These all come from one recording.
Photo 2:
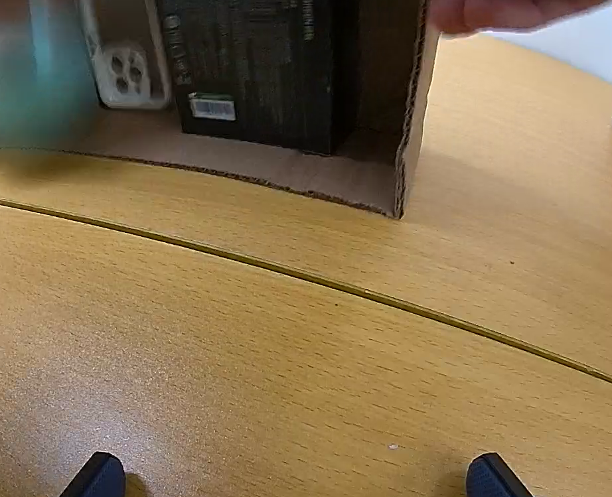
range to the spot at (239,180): 208 millimetres
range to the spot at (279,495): 97 millimetres
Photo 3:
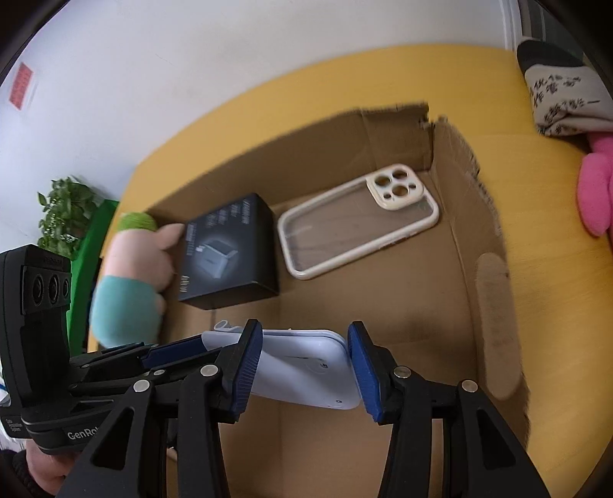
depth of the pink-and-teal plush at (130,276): 223 millimetres
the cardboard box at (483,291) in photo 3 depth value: 97 millimetres
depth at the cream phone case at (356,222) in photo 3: 213 millimetres
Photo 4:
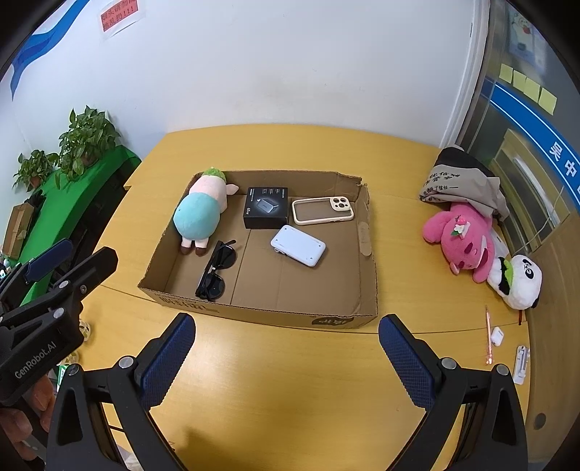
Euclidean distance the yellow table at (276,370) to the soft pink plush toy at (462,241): 482 millimetres
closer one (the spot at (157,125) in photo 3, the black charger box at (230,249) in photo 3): the black charger box at (230,249) in photo 3
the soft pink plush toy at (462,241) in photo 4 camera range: 390 millimetres
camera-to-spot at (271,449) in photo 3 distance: 169 millimetres
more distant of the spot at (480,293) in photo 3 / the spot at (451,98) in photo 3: the spot at (451,98) in photo 3
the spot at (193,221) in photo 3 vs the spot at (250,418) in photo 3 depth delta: 64 millimetres
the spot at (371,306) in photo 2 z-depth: 149 millimetres
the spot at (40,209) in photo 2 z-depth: 203 millimetres
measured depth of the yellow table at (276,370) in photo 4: 366 millimetres
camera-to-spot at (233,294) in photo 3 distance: 211 millimetres
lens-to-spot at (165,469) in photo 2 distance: 101 millimetres
